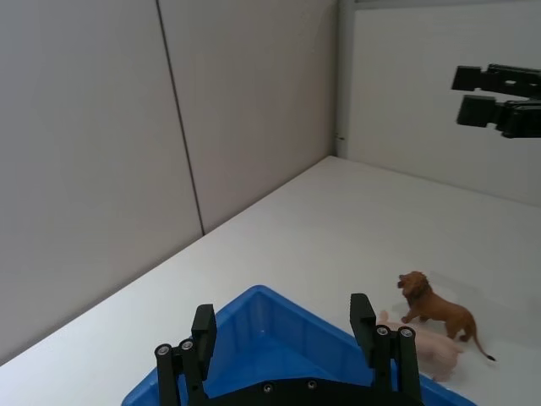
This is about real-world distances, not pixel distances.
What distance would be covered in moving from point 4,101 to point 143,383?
0.927ft

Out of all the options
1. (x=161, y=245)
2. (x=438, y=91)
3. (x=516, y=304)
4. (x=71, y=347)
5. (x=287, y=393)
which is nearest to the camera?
(x=287, y=393)

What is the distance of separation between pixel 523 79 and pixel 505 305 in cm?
32.6

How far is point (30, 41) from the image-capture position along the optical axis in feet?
1.023

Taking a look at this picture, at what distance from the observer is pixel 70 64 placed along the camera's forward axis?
343 mm

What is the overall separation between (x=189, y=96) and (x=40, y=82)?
0.188m

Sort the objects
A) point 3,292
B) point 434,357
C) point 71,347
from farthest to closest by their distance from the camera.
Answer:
point 71,347, point 3,292, point 434,357

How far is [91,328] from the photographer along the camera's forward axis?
397 mm

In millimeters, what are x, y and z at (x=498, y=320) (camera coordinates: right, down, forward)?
(272, 147, 396)

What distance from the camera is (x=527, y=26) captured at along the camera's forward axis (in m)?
0.504

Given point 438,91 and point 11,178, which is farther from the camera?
point 438,91

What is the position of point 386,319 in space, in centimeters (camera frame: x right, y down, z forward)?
(13.9, 14.7, 40.2)

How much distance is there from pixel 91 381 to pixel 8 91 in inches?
11.69

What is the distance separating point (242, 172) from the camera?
60.9 cm

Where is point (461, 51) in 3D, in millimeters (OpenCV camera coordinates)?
(326, -253, 568)

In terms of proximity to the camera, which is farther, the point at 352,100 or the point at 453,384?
the point at 352,100

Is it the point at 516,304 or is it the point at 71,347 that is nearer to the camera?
the point at 71,347

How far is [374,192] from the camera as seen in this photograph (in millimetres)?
681

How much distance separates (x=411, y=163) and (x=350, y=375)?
0.511 metres

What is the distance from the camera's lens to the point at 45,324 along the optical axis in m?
0.389

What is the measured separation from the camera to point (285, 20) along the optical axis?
58.1 cm

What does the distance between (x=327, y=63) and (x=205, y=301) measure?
0.551 m

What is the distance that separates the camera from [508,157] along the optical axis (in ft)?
1.930
